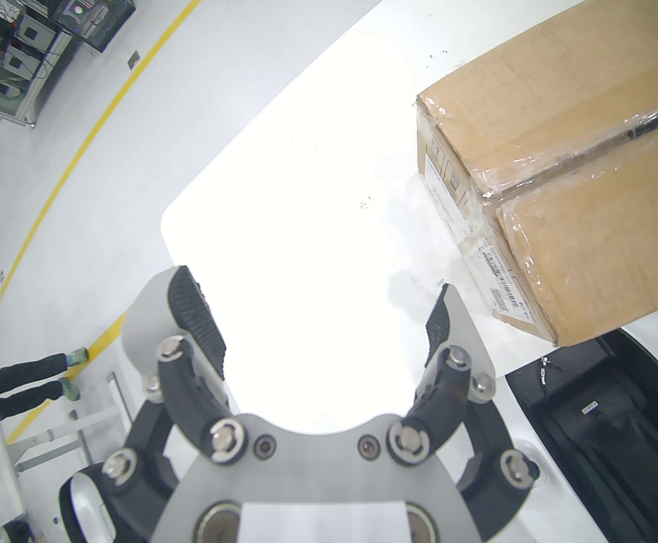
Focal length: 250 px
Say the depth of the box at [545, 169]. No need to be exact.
17 cm
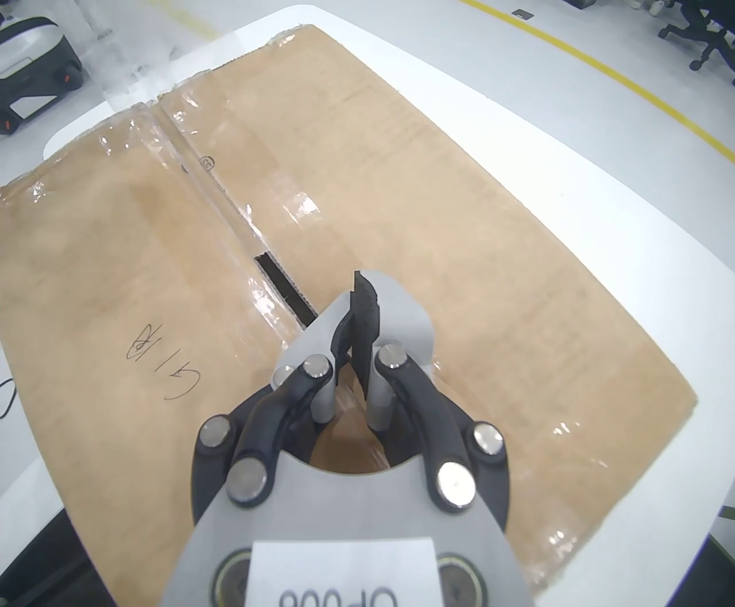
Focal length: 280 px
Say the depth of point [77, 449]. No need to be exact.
10 cm
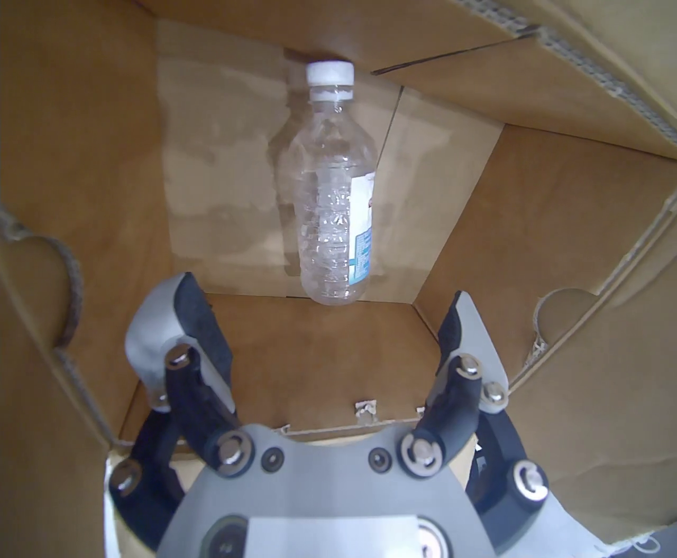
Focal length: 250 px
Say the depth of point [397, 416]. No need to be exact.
20 cm
